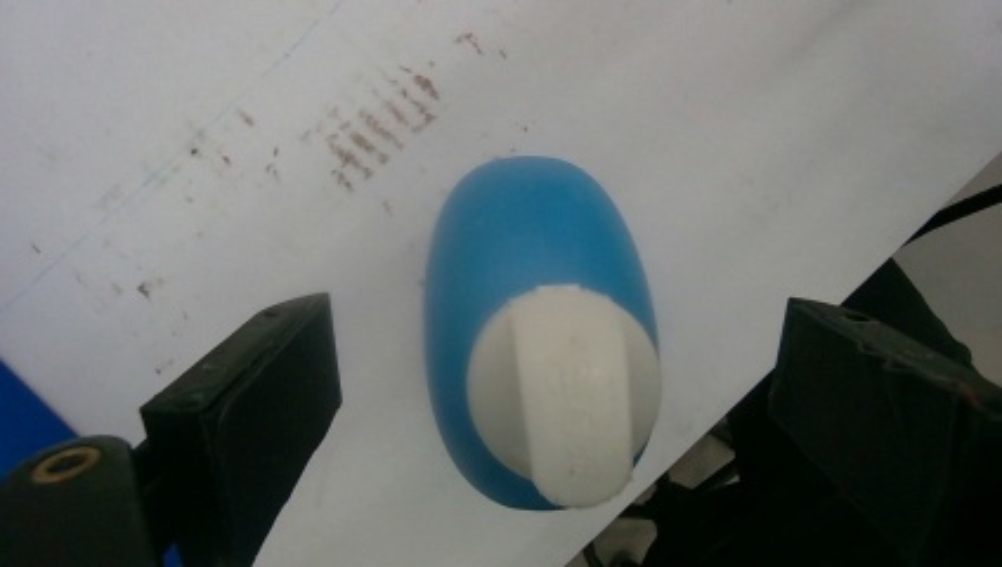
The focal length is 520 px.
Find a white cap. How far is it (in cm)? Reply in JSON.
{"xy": [568, 390], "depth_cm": 7.6}
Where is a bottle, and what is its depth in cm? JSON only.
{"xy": [537, 270], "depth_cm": 9.5}
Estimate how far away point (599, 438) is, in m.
0.075
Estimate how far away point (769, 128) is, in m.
0.279
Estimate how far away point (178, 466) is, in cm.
6.3
